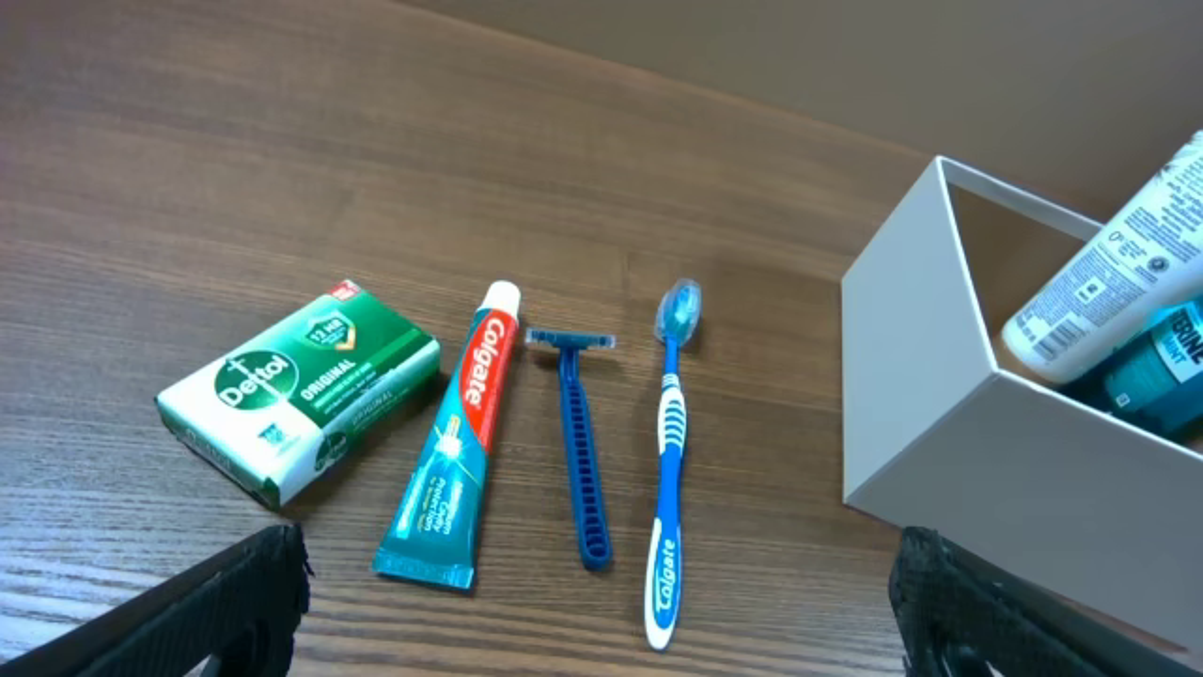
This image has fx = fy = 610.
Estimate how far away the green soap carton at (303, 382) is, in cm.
22.1
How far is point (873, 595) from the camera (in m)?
0.27
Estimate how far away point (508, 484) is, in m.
0.25
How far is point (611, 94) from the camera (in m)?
0.52
